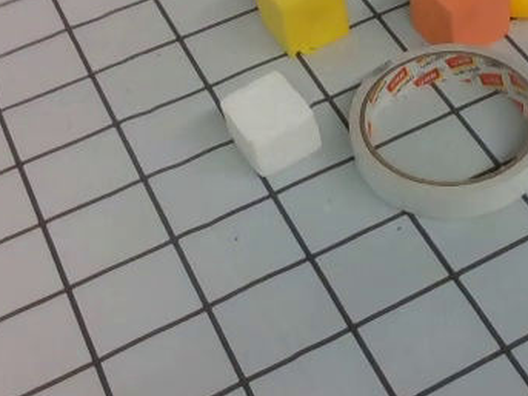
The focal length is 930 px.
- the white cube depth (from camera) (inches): 16.5
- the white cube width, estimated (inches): 1.5
